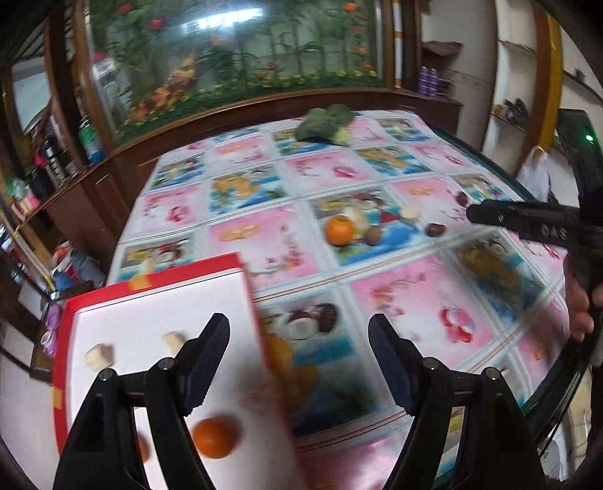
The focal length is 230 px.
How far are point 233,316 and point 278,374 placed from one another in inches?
2.79

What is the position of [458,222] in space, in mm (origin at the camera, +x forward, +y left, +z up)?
(278, -232, 47)

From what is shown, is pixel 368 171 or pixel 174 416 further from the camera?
pixel 368 171

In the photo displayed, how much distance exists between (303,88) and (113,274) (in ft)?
4.329

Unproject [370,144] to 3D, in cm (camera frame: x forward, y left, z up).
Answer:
(46.3, -16.0, 24.9)

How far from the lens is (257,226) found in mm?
300

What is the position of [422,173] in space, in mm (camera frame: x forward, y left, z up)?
(369, -229, 152)

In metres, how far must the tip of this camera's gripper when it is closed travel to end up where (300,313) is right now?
0.086

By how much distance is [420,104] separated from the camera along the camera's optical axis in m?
1.128

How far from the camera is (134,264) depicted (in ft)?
0.870

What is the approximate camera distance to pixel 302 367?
0.179m

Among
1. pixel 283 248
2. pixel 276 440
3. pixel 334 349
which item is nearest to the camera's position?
pixel 276 440

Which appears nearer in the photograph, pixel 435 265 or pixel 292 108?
pixel 435 265

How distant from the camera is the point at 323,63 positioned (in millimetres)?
1033

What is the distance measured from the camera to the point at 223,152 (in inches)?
18.90

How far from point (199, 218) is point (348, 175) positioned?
249 millimetres

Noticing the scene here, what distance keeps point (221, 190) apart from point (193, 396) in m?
0.362

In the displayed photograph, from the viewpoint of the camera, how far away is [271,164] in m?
0.419

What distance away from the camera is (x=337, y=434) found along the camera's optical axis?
137 millimetres

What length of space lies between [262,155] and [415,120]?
18.60 inches

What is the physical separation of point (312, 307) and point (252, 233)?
13.1cm

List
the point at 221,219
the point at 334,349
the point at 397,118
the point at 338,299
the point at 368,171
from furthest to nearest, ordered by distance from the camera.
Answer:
the point at 397,118
the point at 368,171
the point at 221,219
the point at 338,299
the point at 334,349

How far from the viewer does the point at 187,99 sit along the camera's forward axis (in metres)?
0.956

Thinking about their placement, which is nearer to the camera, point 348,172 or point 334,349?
point 334,349

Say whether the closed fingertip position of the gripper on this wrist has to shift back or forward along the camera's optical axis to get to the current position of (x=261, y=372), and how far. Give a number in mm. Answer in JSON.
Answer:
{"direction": "forward", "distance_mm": 43}

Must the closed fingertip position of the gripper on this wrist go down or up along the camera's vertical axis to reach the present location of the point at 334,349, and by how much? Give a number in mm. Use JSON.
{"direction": "down", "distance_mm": 47}

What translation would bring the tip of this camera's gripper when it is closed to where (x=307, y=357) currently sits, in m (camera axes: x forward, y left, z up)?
(0.054, -0.007, -0.053)
